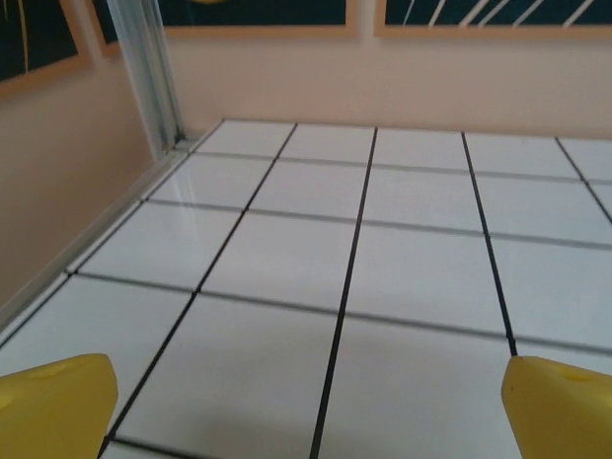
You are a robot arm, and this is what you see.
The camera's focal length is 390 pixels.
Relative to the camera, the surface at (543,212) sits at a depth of 32.6 centimeters.
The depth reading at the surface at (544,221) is 31.6 centimeters.
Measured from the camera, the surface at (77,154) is 39.0 centimeters away.
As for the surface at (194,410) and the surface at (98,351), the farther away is the surface at (98,351).
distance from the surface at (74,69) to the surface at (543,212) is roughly 45.5 centimeters
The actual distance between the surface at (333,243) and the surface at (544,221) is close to 17.4 centimeters.
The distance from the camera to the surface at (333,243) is 30.4 centimeters.
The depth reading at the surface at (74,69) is 38.2 centimeters.
